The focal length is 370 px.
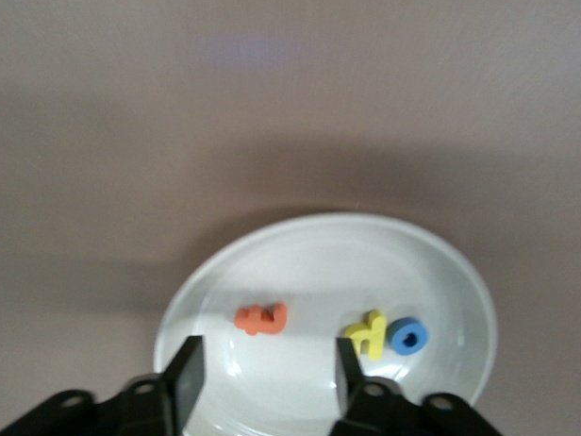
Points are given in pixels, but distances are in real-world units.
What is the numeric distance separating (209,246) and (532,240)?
0.626 ft

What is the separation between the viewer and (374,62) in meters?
0.175

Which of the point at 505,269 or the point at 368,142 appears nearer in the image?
the point at 368,142

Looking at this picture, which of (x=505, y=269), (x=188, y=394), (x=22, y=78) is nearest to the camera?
(x=188, y=394)

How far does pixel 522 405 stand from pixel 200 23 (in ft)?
1.075

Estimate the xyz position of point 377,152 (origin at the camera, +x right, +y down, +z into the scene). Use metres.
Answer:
(0.046, -0.034, 0.191)

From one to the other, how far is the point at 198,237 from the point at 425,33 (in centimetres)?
15.4

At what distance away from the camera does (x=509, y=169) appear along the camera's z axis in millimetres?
199

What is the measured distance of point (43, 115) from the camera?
17.4cm

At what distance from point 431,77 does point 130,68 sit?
14.4 cm

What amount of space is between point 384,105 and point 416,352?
0.500 ft

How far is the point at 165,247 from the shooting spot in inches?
7.97

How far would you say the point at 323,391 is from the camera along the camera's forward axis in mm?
242

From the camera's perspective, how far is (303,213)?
0.657ft

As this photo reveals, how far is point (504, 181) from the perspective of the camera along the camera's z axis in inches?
7.92

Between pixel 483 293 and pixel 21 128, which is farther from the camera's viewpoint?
pixel 483 293

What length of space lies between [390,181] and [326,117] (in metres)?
0.049

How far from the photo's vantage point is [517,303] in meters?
0.232

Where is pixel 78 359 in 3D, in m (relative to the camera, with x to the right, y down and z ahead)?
(-0.132, 0.088, 0.226)

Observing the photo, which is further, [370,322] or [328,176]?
[370,322]

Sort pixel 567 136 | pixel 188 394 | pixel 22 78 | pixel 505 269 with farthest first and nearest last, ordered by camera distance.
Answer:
1. pixel 505 269
2. pixel 567 136
3. pixel 22 78
4. pixel 188 394

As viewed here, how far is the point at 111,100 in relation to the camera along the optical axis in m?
0.174

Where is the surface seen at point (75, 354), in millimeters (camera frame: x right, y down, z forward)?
(-133, 84, 224)
